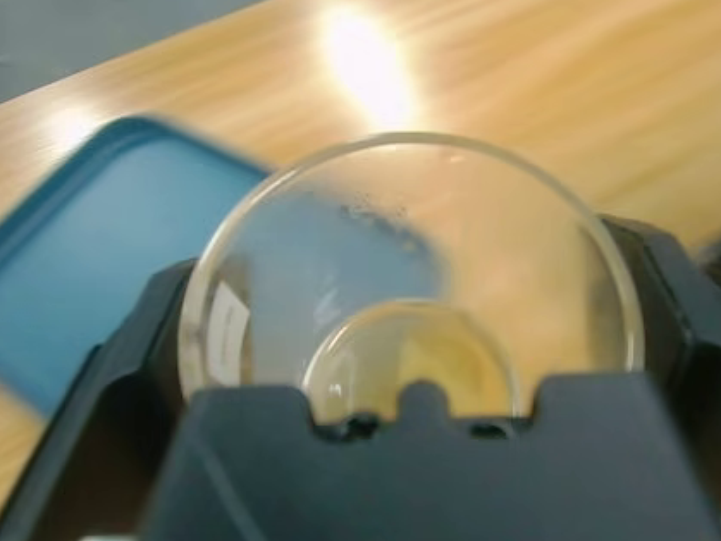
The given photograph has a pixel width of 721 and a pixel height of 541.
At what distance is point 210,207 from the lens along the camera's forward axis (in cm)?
29.7

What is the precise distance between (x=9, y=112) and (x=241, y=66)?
15.3cm

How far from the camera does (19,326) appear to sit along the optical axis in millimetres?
276

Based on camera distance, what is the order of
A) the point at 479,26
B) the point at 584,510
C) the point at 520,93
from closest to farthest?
1. the point at 584,510
2. the point at 520,93
3. the point at 479,26

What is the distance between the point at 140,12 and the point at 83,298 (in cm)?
166.9

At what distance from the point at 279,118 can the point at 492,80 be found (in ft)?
0.447

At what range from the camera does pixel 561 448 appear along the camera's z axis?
0.048m

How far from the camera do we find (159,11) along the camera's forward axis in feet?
5.372

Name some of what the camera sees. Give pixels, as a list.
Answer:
- tumbler [362,236]
- coffee [415,354]

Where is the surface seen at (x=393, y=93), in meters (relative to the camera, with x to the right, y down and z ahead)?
(0.021, -0.111, 0.324)

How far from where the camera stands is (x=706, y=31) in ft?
1.046

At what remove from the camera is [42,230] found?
0.303m

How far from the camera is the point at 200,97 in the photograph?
1.120 feet

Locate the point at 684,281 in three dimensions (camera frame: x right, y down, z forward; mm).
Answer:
(57, 2, 85)

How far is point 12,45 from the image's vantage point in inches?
64.89

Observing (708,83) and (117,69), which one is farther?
(117,69)

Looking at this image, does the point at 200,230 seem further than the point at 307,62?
No

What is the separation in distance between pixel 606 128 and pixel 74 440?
305 mm
